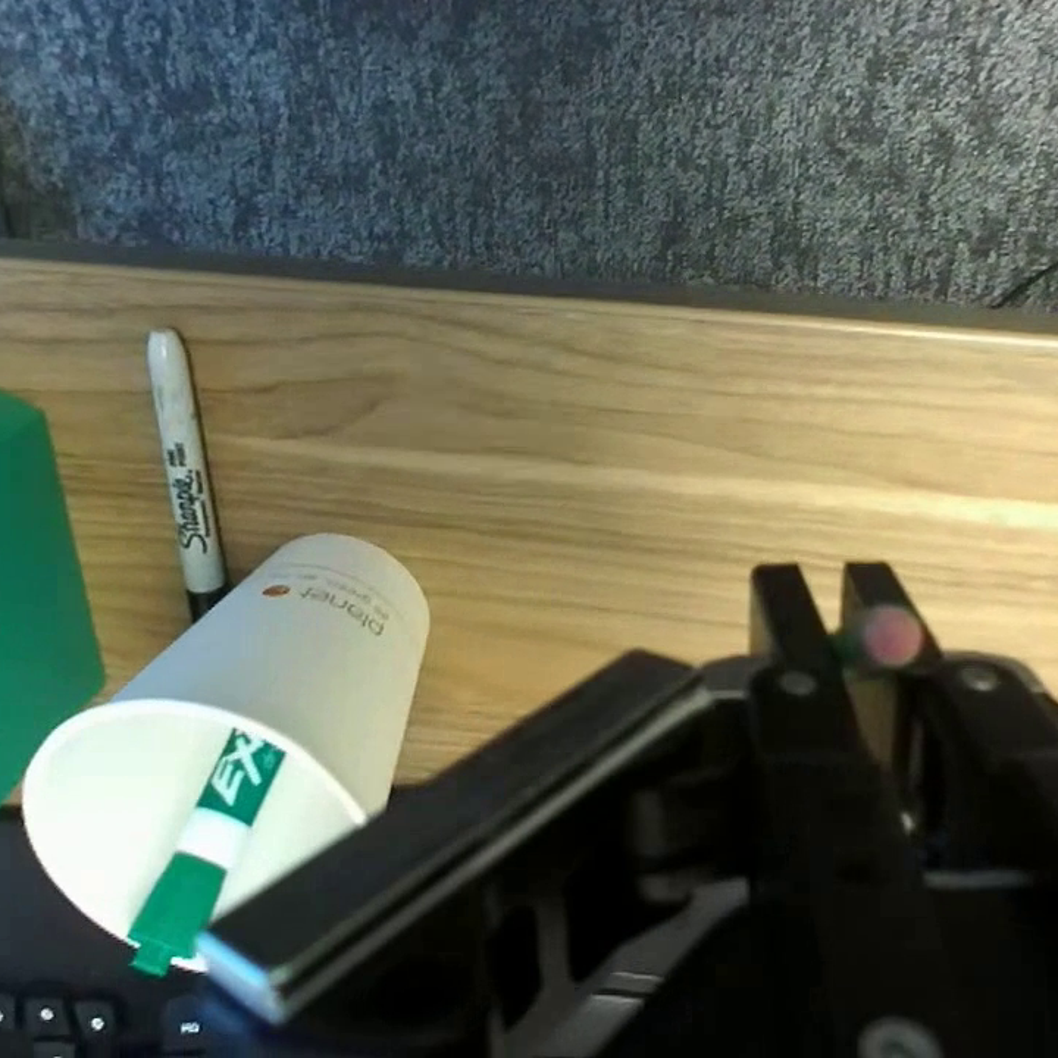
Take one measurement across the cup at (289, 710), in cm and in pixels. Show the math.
Actual size ≈ 12.7 cm
Edges: (63, 892), (425, 602)
Apparent size = √((425 - 63)² + (892 - 602)²) = 464 px
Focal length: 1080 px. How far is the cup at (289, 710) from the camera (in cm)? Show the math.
Depth = focal length × actual size / apparent size = 1080 × 12.7 / 464 = 29.6 cm
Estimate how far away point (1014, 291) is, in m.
1.063
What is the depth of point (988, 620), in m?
0.344
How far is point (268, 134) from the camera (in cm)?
106.5
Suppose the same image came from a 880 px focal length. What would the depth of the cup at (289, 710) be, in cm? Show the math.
Depth = focal length × actual size / apparent size = 880 × 12.7 / 464 = 24.1 cm
